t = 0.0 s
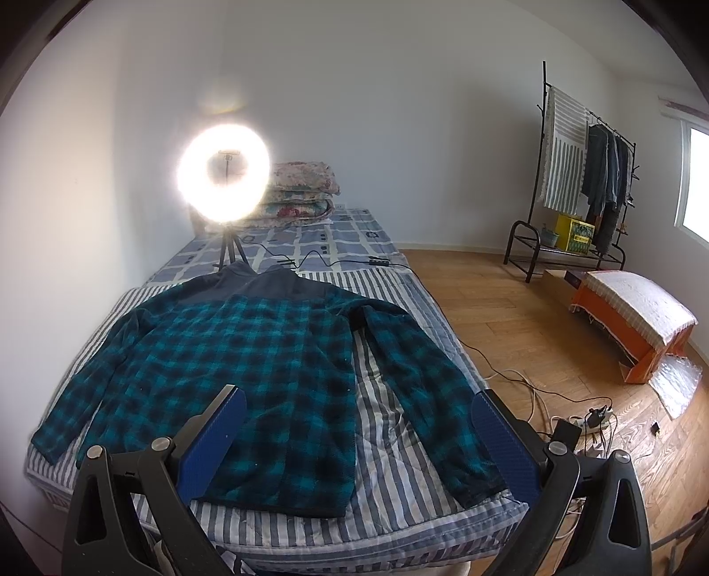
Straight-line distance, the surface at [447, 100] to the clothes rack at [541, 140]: 854 mm.
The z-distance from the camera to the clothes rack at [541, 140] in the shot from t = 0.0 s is 1556 mm.
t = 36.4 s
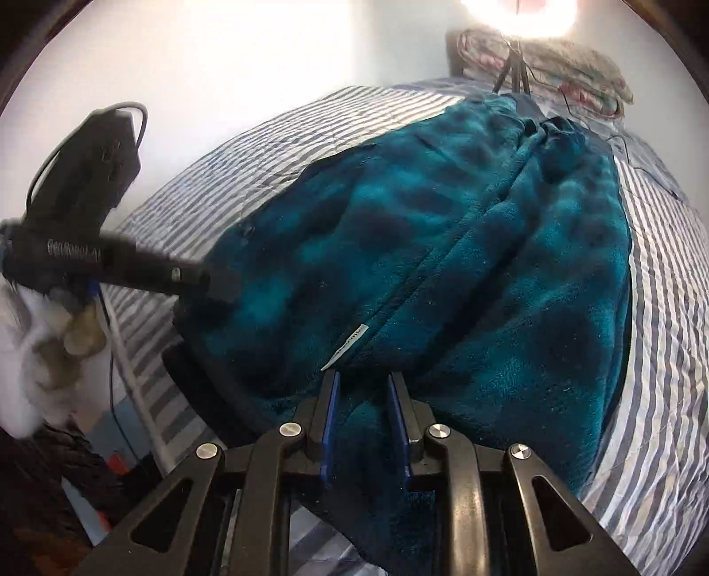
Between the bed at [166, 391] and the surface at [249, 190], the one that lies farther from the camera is the surface at [249, 190].
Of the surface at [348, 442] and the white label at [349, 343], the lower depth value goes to the surface at [348, 442].
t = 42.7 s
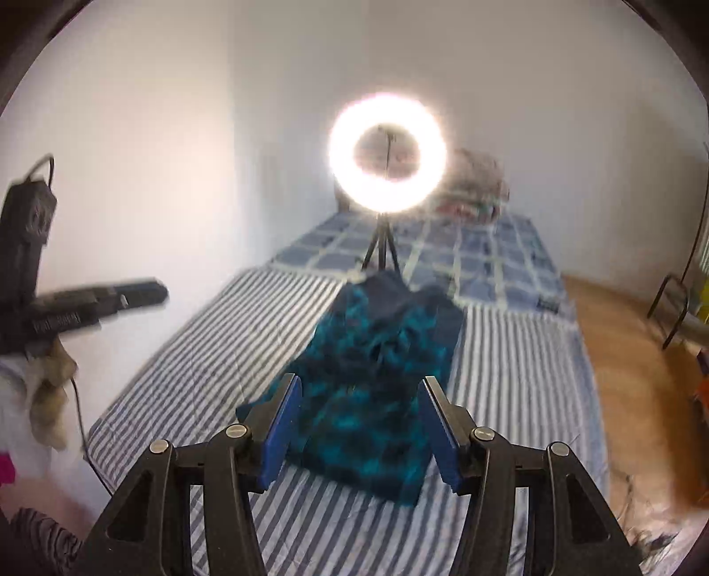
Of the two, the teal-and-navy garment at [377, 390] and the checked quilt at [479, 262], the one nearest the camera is the teal-and-navy garment.
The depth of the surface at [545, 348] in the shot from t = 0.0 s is 1084 mm.
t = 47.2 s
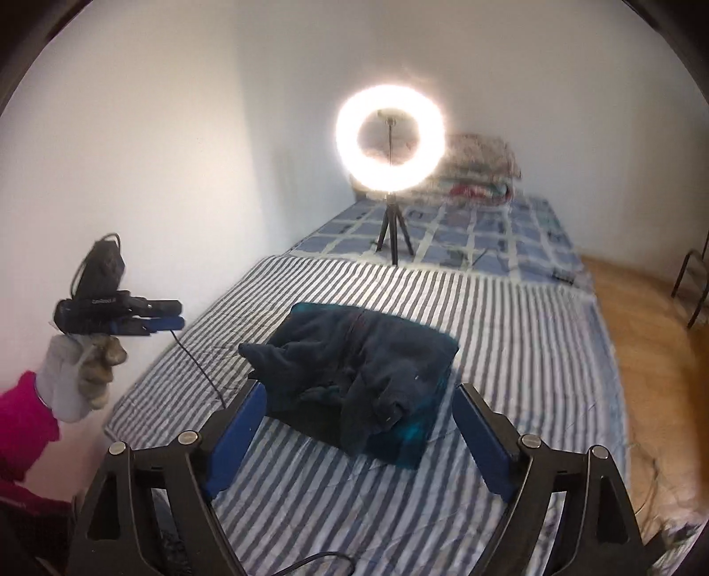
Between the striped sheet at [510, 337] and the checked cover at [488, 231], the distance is 572 mm.
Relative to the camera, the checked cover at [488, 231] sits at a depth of 901 mm.
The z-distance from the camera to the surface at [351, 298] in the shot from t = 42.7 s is 604 mm.
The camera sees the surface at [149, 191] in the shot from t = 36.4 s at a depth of 398 mm.
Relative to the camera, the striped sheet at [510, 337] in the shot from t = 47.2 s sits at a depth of 476 mm.
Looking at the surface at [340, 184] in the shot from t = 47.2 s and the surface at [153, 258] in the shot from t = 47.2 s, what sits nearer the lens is the surface at [153, 258] in the shot from t = 47.2 s.
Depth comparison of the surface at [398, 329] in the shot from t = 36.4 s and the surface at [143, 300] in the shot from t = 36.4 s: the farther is the surface at [143, 300] in the shot from t = 36.4 s.
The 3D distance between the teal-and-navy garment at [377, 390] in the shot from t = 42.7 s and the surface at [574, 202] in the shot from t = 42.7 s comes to 1820 mm.
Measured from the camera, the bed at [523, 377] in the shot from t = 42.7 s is 468 mm away.
